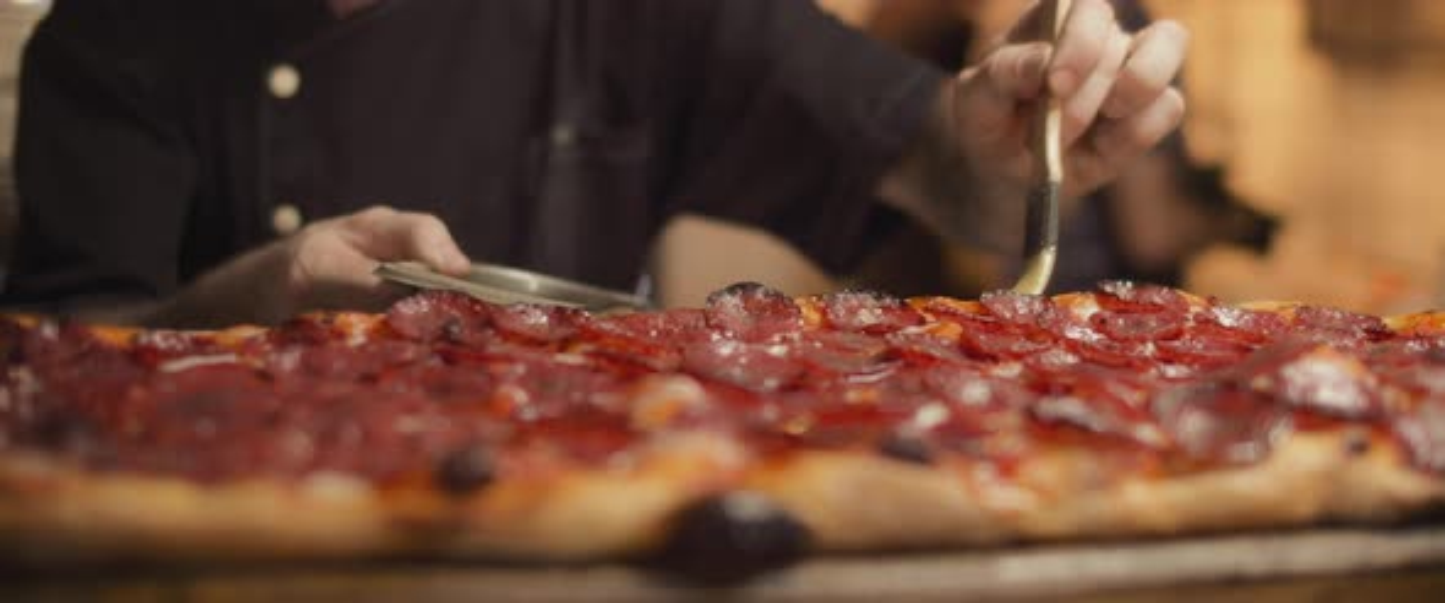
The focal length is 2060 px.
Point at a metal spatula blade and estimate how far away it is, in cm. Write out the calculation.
Location: (513, 288)
Endpoints: (378, 270), (650, 305)
Size in pixels = √((650 − 378)² + (305 − 270)²) = 274 px
Real size ≈ 15.0 cm
Distance from the camera = focal length × real size ÷ size in pixels = 2060 × 15.0 ÷ 274 = 112.8 cm
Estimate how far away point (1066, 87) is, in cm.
113.8
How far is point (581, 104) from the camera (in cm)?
150.8
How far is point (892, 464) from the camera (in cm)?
79.6
